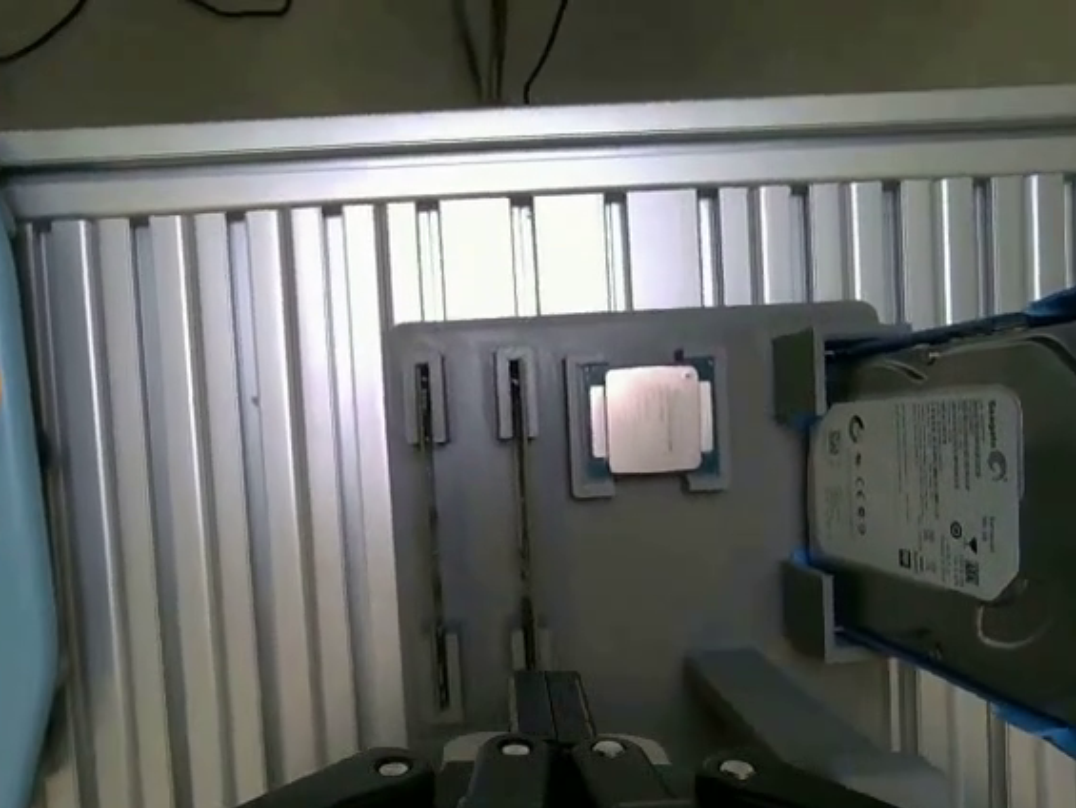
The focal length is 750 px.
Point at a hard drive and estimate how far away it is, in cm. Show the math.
Location: (947, 496)
Opposite edges: (953, 340), (953, 677)
Size in the image = 677 - 340 = 337 px
True size ≈ 10.2 cm
Depth = focal length · true size / size in the image = 750 · 10.2 / 337 = 22.7 cm
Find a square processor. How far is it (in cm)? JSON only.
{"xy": [652, 422], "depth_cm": 29.9}
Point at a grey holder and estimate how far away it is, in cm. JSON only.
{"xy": [642, 610], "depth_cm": 31.5}
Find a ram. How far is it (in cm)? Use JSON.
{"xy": [526, 544], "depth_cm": 30.9}
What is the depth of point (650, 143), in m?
0.32
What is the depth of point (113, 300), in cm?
31.3
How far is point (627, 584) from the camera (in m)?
0.32
